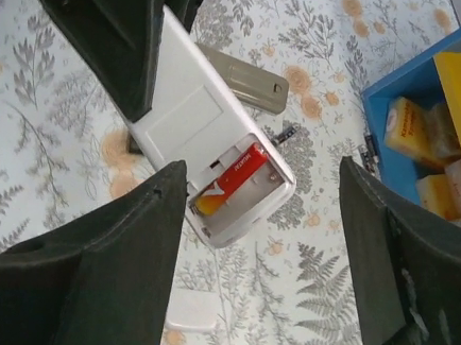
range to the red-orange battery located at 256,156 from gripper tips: 4.2 centimetres
